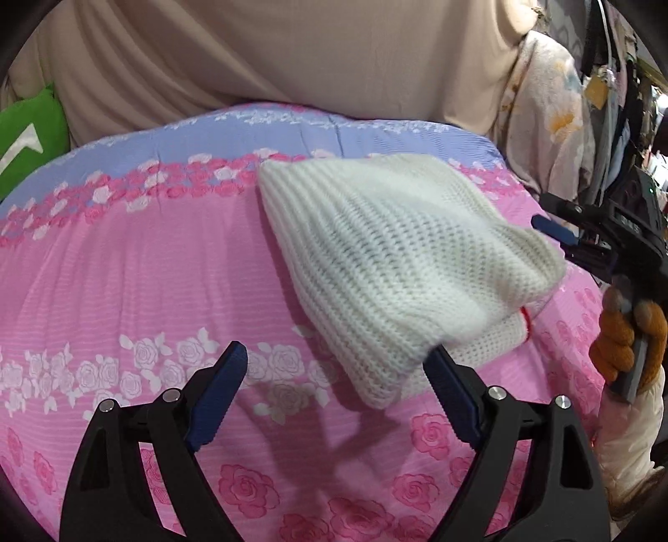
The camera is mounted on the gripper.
Tell me if the surface at [135, 322] is farther away than the pink rose-print bed cover @ [138, 267].

no

Is the surface at [236, 166] farther from the camera than the folded white knit garment @ [388, 267], or is it the other way around?

the surface at [236, 166]

camera to the surface at [291, 410] distance pls

144 mm

Report the depth value at the surface at [515, 315].

194 mm

Are the camera and the surface at [394, 464] separated by more than 59 mm?

yes

